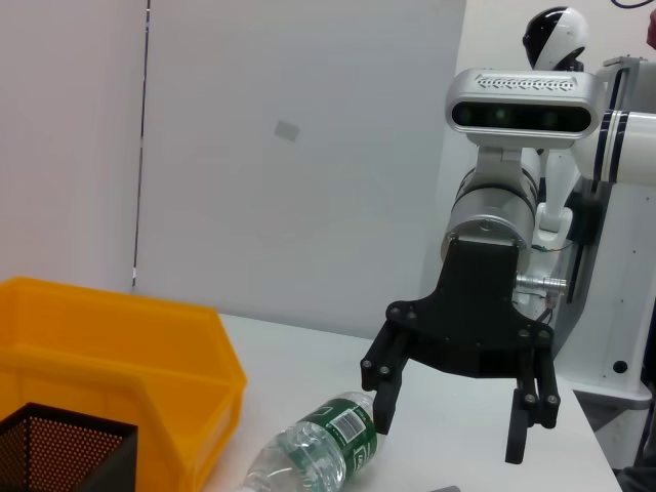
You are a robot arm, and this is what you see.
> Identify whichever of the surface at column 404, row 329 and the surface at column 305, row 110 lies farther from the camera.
the surface at column 305, row 110
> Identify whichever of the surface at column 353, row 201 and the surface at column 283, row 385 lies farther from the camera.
the surface at column 353, row 201
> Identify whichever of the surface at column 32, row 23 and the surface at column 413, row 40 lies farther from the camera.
the surface at column 413, row 40
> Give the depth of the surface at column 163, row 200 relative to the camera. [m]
0.847 m
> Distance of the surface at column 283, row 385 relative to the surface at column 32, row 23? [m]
0.435 m
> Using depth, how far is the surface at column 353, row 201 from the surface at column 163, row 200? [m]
0.258 m
